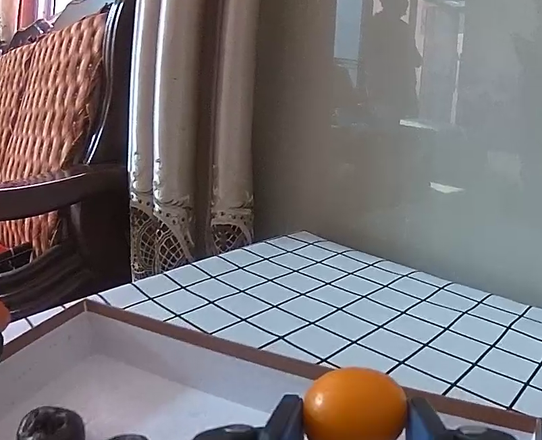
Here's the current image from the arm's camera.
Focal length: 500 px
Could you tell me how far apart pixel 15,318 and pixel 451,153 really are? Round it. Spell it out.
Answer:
seventy centimetres
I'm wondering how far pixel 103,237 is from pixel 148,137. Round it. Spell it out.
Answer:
twenty-one centimetres
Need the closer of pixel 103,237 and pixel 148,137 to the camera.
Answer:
pixel 148,137
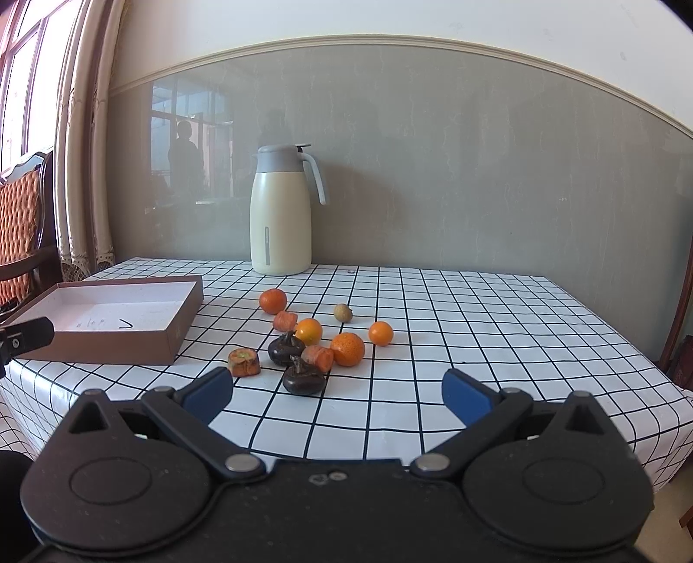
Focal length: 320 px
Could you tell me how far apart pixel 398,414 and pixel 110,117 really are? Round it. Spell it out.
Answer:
one hundred fourteen centimetres
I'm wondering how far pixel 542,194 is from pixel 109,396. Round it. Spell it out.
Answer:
ninety-two centimetres
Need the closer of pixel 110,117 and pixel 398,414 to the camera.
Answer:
pixel 398,414
